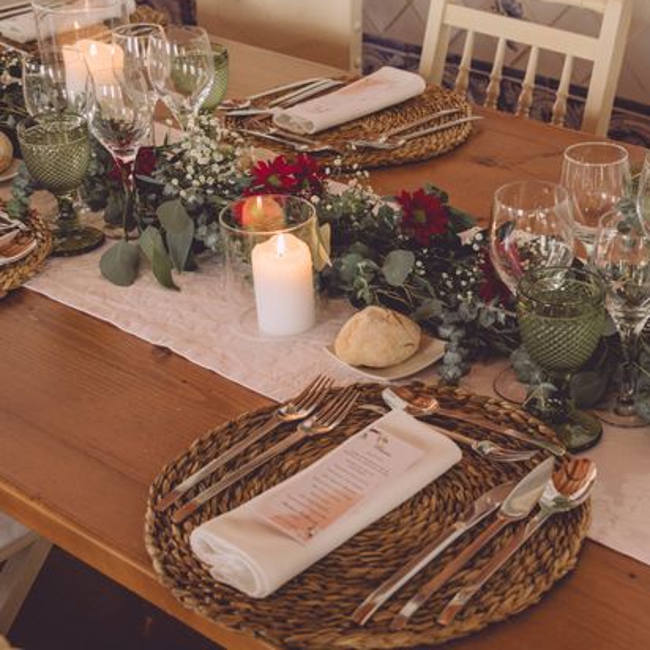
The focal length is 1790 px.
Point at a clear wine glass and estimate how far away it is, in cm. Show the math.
Location: (633, 289)
Edge pixels: (623, 425), (636, 210)
Apparent size = √((636 − 623)² + (425 − 210)²) = 215 px
Physical size ≈ 19.4 cm
Distance from the camera = focal length × physical size / apparent size = 1790 × 19.4 / 215 = 161.5 cm
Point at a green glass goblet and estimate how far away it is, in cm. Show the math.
Location: (564, 335)
Edge pixels: (554, 267), (578, 450)
Apparent size = √((578 − 554)² + (450 − 267)²) = 185 px
Physical size ≈ 16.4 cm
Distance from the camera = focal length × physical size / apparent size = 1790 × 16.4 / 185 = 158.7 cm
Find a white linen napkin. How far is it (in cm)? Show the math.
Location: (287, 556)
Edge pixels: (212, 571), (452, 442)
Apparent size = √((452 − 212)² + (571 − 442)²) = 272 px
Physical size ≈ 21.7 cm
Distance from the camera = focal length × physical size / apparent size = 1790 × 21.7 / 272 = 142.8 cm
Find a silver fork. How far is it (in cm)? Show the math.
Location: (276, 448)
Edge pixels: (172, 519), (357, 395)
Apparent size = √((357 − 172)² + (519 − 395)²) = 223 px
Physical size ≈ 19.8 cm
Distance from the camera = focal length × physical size / apparent size = 1790 × 19.8 / 223 = 158.9 cm
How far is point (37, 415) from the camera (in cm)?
162.4
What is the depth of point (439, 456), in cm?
152.8
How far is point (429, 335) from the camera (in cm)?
175.6
